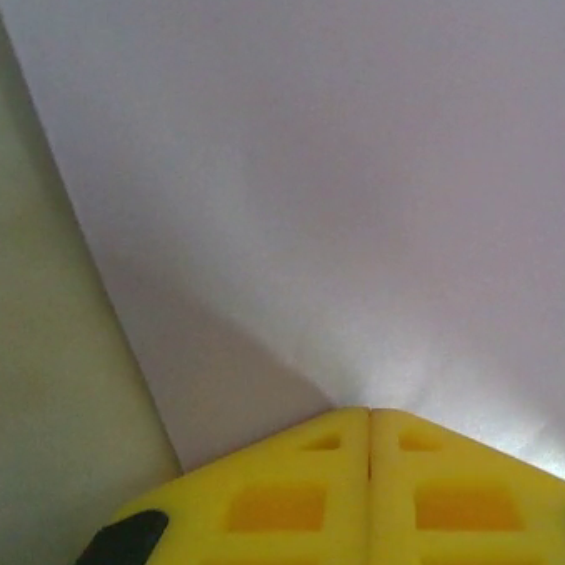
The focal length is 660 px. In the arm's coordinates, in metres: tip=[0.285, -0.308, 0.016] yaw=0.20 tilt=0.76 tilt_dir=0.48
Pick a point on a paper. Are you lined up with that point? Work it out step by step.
Paper: at (320, 30)
Where the gripper would land if it went straight down: (361, 437)
Error right in the picture: about -0.008 m
Error up in the picture: about 0.057 m
Picture right, in the arm's axes = (cos(yaw), sin(yaw)) = (cos(0.20), sin(0.20)) = (0.980, 0.199)
Picture up, in the arm's axes = (-sin(yaw), cos(yaw)) = (-0.199, 0.980)
Move = error right * picture right + error up * picture up = -0.008 * (0.980, 0.199) + 0.057 * (-0.199, 0.980) = (-0.019, 0.054) m
Goal = tip + move = (0.285, -0.308) + (-0.019, 0.054) = (0.266, -0.254) m
Distance to move = sqrt((-0.019)^2 + 0.054^2) = 0.057 m
Lined up (within 0.02 m)? 0.057 >= 0.02, so no
